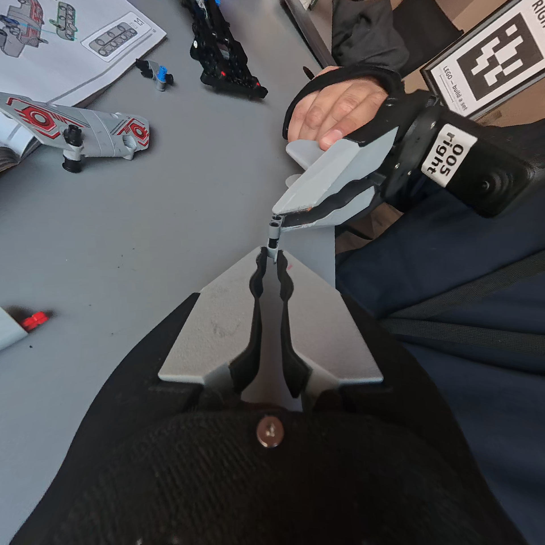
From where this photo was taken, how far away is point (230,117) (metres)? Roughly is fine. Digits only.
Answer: 0.23
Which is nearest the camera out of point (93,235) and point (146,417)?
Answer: point (146,417)
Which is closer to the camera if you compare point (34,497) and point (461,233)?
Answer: point (34,497)
